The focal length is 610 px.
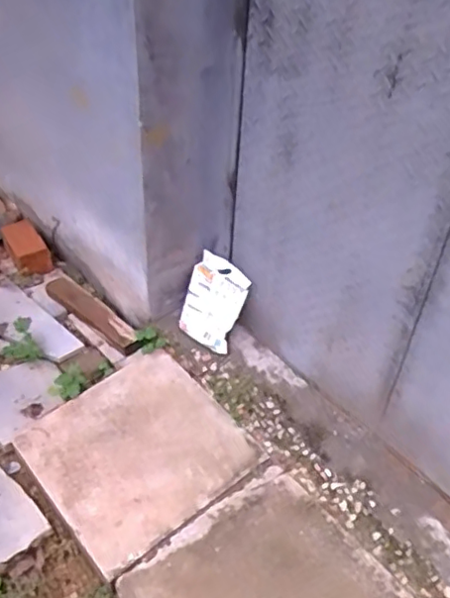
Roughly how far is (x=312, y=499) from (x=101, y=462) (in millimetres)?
555

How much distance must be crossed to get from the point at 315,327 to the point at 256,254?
25.3 cm

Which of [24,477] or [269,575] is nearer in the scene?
[269,575]

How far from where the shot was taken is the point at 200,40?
1.376 metres

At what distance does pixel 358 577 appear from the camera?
55.60 inches

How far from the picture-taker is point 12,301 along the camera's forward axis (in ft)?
6.542

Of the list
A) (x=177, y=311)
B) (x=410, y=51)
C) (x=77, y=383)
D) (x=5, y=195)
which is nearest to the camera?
(x=410, y=51)

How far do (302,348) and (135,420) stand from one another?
1.681ft

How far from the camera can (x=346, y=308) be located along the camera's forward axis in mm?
1517

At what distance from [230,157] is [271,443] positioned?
780 millimetres

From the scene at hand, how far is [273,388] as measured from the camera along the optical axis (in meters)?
1.763

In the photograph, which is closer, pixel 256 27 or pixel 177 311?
pixel 256 27

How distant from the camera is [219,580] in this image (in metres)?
1.391

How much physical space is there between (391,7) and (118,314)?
1.205 meters

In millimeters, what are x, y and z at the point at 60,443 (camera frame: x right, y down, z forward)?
(-441, 388, 1625)

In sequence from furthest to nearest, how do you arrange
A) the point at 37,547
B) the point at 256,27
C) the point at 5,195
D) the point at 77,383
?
the point at 5,195
the point at 77,383
the point at 37,547
the point at 256,27

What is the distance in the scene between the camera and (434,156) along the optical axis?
3.658 feet

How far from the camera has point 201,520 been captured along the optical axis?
149.3cm

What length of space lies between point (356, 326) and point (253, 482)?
0.485 meters

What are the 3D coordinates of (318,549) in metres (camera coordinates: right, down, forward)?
(0.225, 0.603, 1.458)

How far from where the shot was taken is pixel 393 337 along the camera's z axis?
1435 mm

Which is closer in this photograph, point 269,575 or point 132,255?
point 269,575

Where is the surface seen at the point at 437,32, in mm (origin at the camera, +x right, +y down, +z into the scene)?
(353, -443, 1013)
